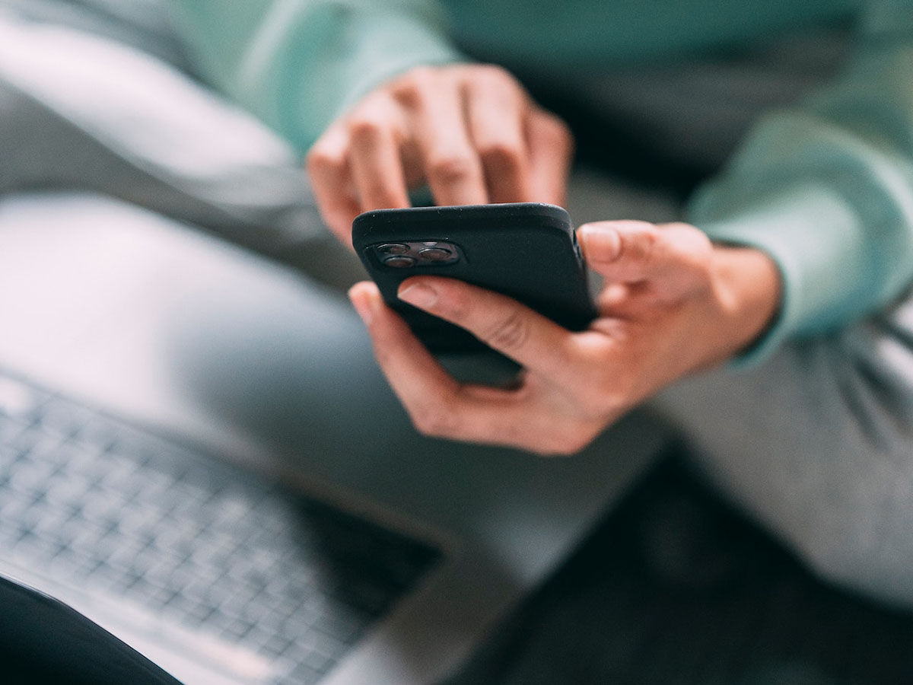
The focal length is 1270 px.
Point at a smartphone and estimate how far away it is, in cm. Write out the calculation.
Position in the image: (478, 259)
Opposite edges: (355, 248), (585, 272)
Size in pixels = sqrt((585 - 355)^2 + (272 - 248)^2) = 231 px
Actual size ≈ 7.5 cm
Depth = focal length * actual size / size in pixels = 1270 * 7.5 / 231 = 41.2 cm
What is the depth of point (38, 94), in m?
0.623
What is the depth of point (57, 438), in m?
0.510
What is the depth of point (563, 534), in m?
0.511
